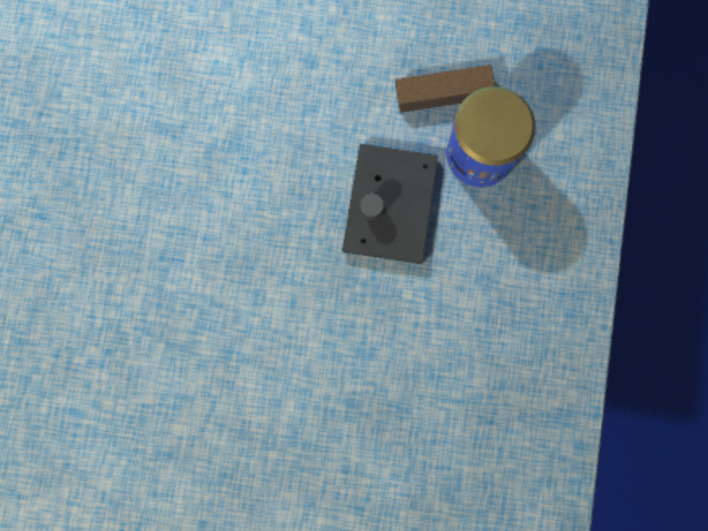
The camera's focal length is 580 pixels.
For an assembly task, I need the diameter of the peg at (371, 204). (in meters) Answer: about 0.023 metres
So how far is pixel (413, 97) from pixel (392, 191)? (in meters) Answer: about 0.101 metres
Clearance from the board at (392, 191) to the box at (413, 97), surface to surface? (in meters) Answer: about 0.045 metres
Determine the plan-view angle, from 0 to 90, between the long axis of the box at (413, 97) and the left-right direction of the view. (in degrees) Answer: about 9 deg
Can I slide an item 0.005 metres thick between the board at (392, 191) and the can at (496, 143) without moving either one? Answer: yes
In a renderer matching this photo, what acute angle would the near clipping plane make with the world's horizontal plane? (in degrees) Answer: about 6 deg
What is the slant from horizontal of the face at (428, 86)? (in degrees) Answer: about 0 deg
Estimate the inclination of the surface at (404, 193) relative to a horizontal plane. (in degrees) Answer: about 0 deg
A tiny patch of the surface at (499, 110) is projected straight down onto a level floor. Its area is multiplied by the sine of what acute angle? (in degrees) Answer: about 90 deg
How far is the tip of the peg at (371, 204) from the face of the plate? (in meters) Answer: about 0.029 metres
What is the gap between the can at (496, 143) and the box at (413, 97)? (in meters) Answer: about 0.023 metres
